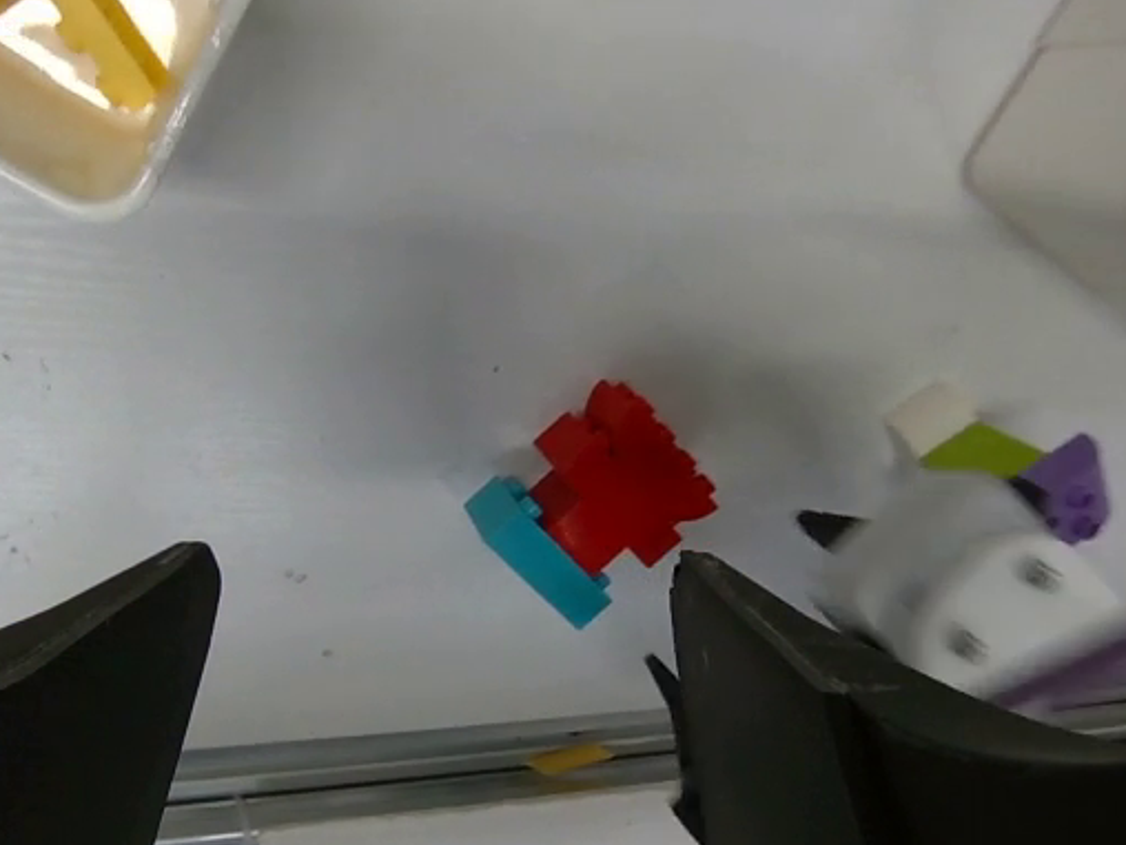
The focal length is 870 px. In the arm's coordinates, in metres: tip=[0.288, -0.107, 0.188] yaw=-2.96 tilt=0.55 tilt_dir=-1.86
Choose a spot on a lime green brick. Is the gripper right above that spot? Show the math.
Lime green brick: pixel (983, 449)
Spot straight below the gripper: (318, 324)
Error right in the picture ≈ 0.274 m
Error up in the picture ≈ -0.062 m
Picture right, in the arm's axes = (cos(yaw), sin(yaw)) = (cos(-2.96), sin(-2.96)) = (-0.984, -0.181)
Picture up, in the arm's axes = (-sin(yaw), cos(yaw)) = (0.181, -0.984)
Move = error right × picture right + error up × picture up = 0.274 × (-0.984, -0.181) + (-0.062) × (0.181, -0.984) = (-0.281, 0.011) m
Goal = tip + move = (0.288, -0.107) + (-0.281, 0.011) = (0.007, -0.096) m
Length of the move = √((-0.281)² + 0.011²) = 0.281 m
Lined up (within 0.02 m)? 0.281 ≥ 0.02, so no
